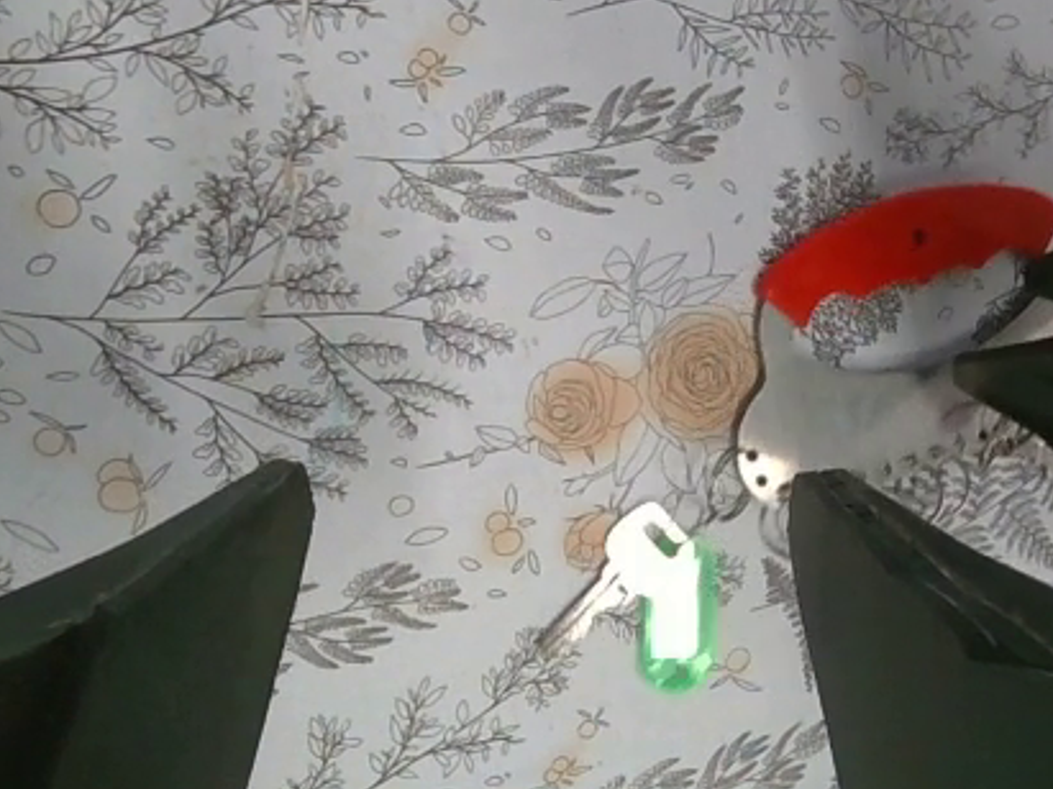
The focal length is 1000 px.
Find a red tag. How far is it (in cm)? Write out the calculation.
Pixel: (913, 236)
Edge pixels: (894, 195), (919, 281)
Span in pixels = √((919 − 894)² + (281 − 195)²) = 90 px
True span ≈ 3.0 cm
Depth = focal length × true span ÷ span in pixels = 1000 × 3.0 ÷ 90 = 33.3 cm
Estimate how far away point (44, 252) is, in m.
0.229
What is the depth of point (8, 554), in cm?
23.3
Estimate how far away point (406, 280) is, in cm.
26.0
